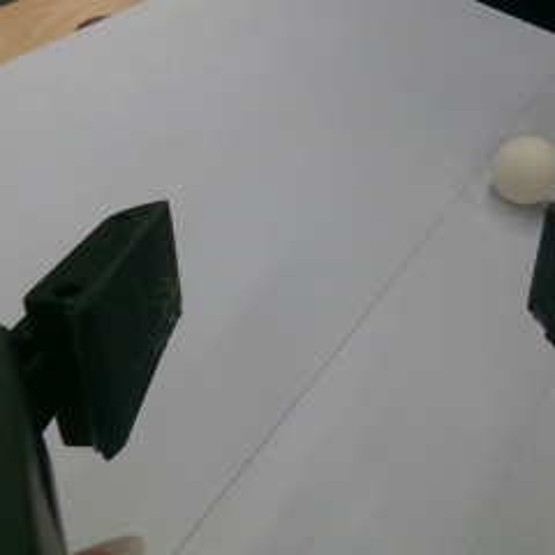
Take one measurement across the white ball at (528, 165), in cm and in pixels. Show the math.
Real size ≈ 3.7 cm
Endpoints: (528, 137), (528, 202)
Size in pixels = 202 - 137 = 65 px
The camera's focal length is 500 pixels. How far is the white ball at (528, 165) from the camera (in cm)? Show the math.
Distance from the camera = focal length · real size / size in pixels = 500 · 3.7 / 65 = 28.5 cm
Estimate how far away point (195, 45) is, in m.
0.376
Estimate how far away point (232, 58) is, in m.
0.371
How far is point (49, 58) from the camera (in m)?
0.347
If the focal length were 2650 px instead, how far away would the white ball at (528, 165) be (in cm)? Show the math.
Distance from the camera = focal length · real size / size in pixels = 2650 · 3.7 / 65 = 150.8 cm
